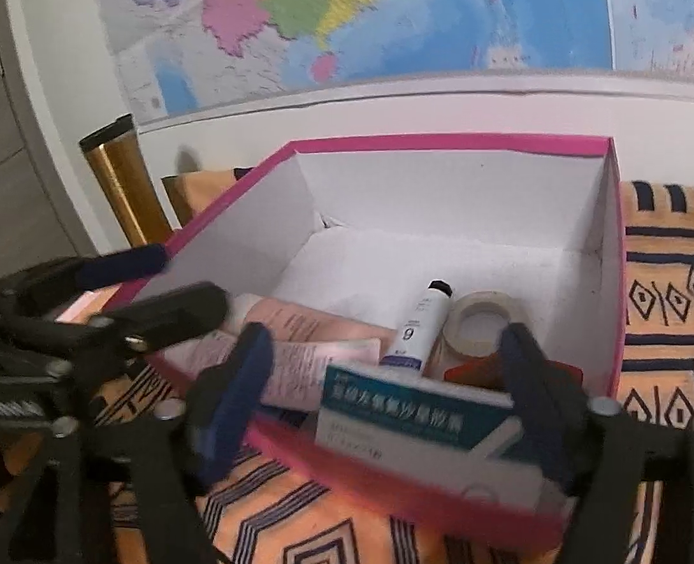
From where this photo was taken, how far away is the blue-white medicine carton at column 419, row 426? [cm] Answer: Maybe 16.6 cm.
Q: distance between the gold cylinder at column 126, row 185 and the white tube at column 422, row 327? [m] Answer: The distance is about 0.421 m.
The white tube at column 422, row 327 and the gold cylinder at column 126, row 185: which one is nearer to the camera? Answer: Pretty sure it's the white tube.
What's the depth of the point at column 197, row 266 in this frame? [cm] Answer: Looks like 30.3 cm.
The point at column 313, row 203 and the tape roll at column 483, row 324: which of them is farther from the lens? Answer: The point at column 313, row 203 lies farther out.
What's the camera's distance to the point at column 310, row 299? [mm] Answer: It's roughly 346 mm from the lens.
